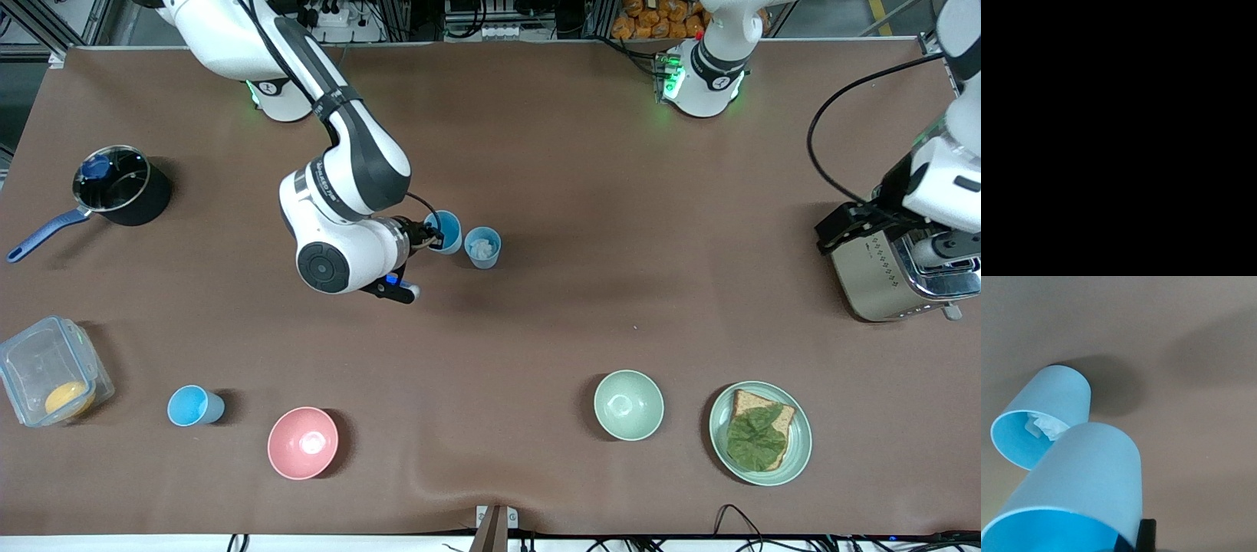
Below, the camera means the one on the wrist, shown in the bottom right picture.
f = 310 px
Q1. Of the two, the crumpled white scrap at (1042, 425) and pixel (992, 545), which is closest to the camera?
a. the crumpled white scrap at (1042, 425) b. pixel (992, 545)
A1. b

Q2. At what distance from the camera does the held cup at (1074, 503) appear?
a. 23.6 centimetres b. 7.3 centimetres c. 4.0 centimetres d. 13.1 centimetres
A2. d

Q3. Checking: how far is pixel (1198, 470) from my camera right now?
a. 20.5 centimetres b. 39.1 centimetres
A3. b

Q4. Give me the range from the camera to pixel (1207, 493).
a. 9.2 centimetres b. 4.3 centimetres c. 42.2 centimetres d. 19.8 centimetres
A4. c

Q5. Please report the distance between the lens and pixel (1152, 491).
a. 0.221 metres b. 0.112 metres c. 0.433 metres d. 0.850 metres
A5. c

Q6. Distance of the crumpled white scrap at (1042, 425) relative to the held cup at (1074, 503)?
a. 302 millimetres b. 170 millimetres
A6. b

